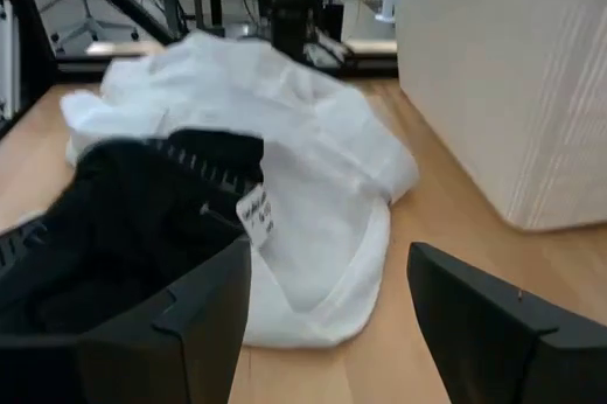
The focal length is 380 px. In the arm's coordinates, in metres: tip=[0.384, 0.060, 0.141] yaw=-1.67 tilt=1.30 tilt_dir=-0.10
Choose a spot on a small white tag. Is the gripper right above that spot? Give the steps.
Small white tag: at (258, 210)
Spot straight below the gripper: below the picture
Gap right in the picture ~ -0.041 m
Gap up in the picture ~ 0.141 m
Picture right, in the arm's axes = (cos(yaw), sin(yaw)) = (cos(-1.67), sin(-1.67)) = (-0.099, -0.995)
Picture up, in the arm's axes = (-sin(yaw), cos(yaw)) = (0.995, -0.099)
Move = gap right * picture right + gap up * picture up = -0.041 * (-0.099, -0.995) + 0.141 * (0.995, -0.099) = (0.144, 0.027) m
Target = tip + move = (0.384, 0.060) + (0.144, 0.027) = (0.528, 0.087) m
Distance to move = sqrt(0.144**2 + 0.027**2) = 0.147 m
Lined up (within 0.02 m)? 0.147 >= 0.02, so no
